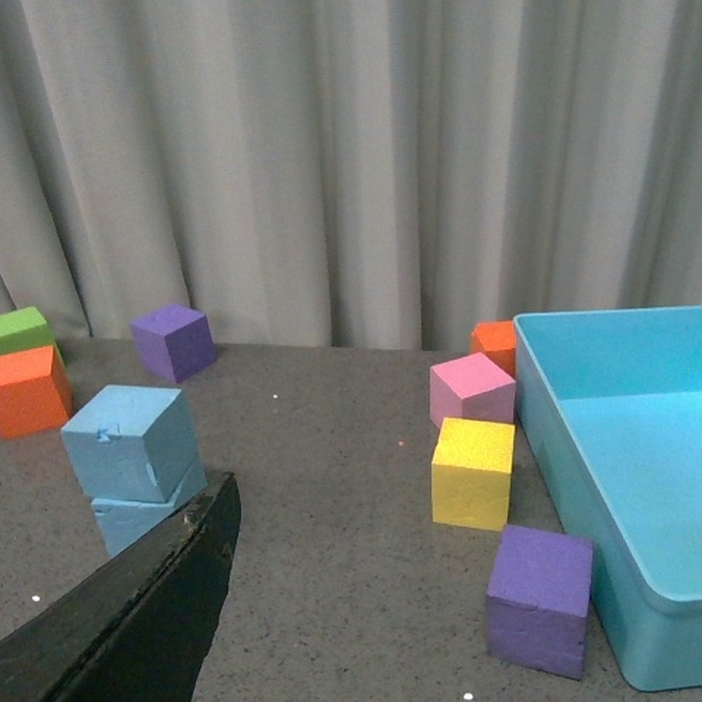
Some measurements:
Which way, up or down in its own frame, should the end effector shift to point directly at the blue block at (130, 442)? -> Down.
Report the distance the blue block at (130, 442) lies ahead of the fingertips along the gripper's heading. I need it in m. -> About 0.219 meters.
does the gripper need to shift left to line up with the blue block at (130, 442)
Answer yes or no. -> Yes.
